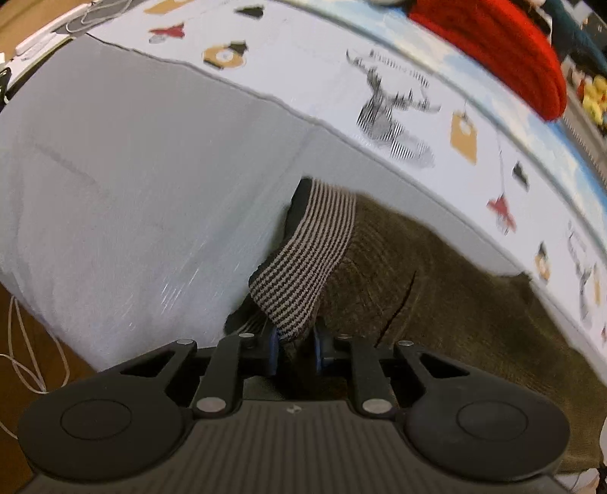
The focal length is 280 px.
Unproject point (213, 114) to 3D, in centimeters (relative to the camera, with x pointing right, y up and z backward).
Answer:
(-9.4, 15.8, -28.3)

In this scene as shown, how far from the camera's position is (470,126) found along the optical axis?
412 millimetres

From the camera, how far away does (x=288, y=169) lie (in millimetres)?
281

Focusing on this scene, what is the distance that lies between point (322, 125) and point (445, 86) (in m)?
0.35

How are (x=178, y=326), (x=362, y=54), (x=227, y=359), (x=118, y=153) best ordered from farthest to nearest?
(x=362, y=54) → (x=118, y=153) → (x=178, y=326) → (x=227, y=359)

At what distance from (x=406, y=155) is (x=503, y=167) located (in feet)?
0.83

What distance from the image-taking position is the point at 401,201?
30.6 cm

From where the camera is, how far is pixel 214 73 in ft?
0.99

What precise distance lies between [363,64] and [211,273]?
0.41 m

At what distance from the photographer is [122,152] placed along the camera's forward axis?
24.5 centimetres

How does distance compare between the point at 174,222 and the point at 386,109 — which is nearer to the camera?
the point at 174,222

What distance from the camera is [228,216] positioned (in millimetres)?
252

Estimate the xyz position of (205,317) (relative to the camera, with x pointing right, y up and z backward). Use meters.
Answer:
(-0.075, -0.052, -0.220)

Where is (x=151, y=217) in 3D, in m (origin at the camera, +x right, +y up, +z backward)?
(-0.133, 0.033, -0.234)

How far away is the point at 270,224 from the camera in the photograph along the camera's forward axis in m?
0.26

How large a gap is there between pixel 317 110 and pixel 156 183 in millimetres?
210

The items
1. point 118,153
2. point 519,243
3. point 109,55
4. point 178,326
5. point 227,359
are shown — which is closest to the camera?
point 227,359

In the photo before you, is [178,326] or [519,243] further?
[519,243]

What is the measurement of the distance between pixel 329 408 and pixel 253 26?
52.4 cm

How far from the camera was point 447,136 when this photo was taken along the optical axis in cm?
37.5

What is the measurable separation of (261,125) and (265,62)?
13.1 centimetres

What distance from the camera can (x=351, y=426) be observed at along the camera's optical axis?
54 millimetres

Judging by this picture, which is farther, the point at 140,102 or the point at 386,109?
the point at 386,109
